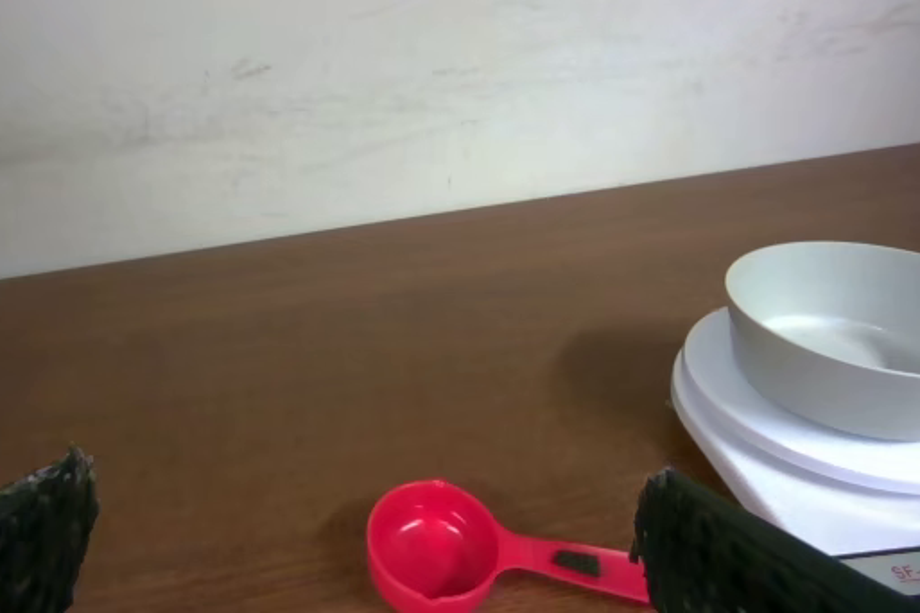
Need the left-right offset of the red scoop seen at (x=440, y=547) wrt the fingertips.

To be in line with the red scoop seen at (x=440, y=547), the fingertips should slide 1.2 in right.

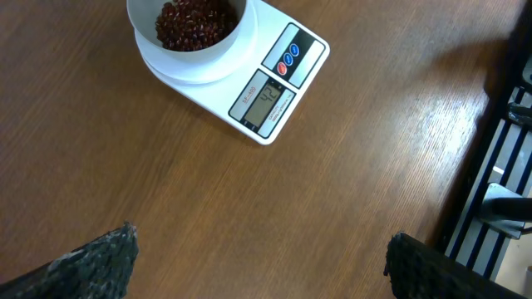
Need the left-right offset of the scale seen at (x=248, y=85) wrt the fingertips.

To be in line with the scale seen at (x=248, y=85), the fingertips should slide 0.9 in left.

